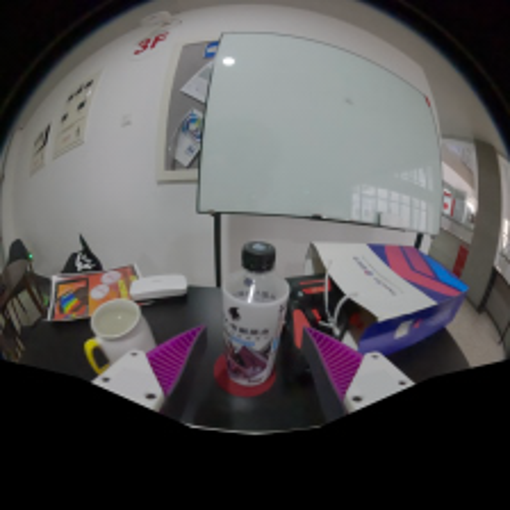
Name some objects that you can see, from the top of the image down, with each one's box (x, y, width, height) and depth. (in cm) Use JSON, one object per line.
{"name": "glass whiteboard", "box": [198, 34, 244, 201], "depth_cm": 57.7}
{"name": "plastic bottle", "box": [223, 241, 66, 144], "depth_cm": 16.5}
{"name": "blue and white box", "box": [305, 244, 164, 111], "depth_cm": 27.9}
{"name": "white case", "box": [130, 275, 57, 26], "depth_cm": 37.3}
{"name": "red and black tool", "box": [287, 275, 59, 73], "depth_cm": 33.9}
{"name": "white mug", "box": [223, 278, 66, 109], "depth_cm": 17.6}
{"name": "white mug", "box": [84, 298, 71, 75], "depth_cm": 20.7}
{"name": "red round coaster", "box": [214, 355, 61, 41], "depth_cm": 23.7}

